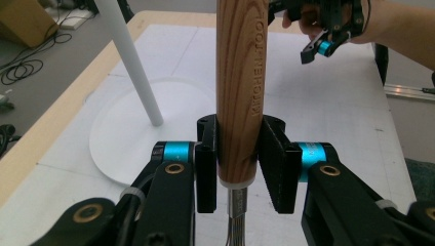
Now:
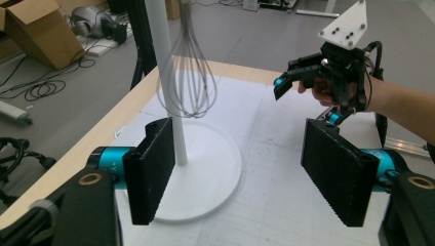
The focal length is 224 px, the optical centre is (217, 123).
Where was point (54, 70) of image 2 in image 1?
[28, 49]
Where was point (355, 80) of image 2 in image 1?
[350, 1]
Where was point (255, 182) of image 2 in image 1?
hidden
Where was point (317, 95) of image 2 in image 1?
[305, 29]
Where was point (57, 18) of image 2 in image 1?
out of view
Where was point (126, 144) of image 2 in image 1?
[96, 109]
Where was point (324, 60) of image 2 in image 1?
out of view
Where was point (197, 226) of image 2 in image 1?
hidden
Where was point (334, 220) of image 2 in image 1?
hidden
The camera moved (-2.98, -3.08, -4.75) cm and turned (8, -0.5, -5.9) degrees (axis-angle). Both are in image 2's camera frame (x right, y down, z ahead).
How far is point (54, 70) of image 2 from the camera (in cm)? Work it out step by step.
Match in image 1: (28, 49)
Lens distortion: small
Corrected for the turn = (28, 49) rotated by (-8, 0.5, 5.9) degrees = (45, 65)
Disparity in x = 45 - 54 = -9 px, too small to triangulate
Depth ≈ 181.5 cm
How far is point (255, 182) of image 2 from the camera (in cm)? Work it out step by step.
Match in image 1: hidden, so can't triangulate
Depth ≈ 37.5 cm
